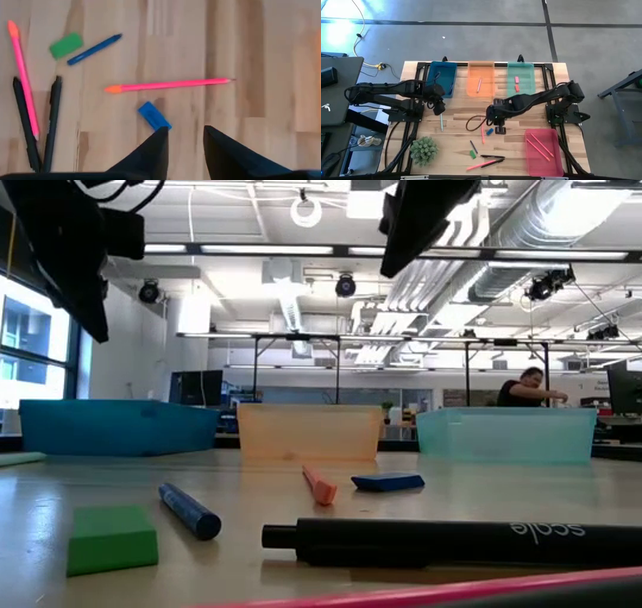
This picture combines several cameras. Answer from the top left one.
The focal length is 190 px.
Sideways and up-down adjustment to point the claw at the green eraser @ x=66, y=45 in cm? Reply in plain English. 16.5 centimetres left and 3.8 centimetres up to line up with the green eraser @ x=66, y=45.
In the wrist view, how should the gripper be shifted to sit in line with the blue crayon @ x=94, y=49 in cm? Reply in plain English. 12.3 centimetres left and 3.2 centimetres up, roughly.
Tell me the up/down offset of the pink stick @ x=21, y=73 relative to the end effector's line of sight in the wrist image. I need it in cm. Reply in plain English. Moving 0.1 centimetres up aligns it.
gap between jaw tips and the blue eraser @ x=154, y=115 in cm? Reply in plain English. The blue eraser @ x=154, y=115 is 15.5 centimetres away.
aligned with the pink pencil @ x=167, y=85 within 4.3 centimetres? yep
